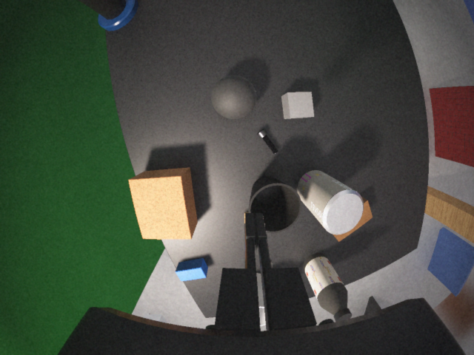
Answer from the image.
What is the distance that the fingertips are from the box near column 164, row 203, in cm? A rough figure will do. Number only.
=> 18
Where is the block near column 192, row 269 left-right relative to the gripper fingers, and how far, in cm? A rough figure will do. Number only. Use signs: + is right.
=> -11
hmm, the spot at column 204, row 202... left of my hand or right?
=> left
In this wrist-cam shot, is the bottle on the left or the right side of the fingers?
=> right
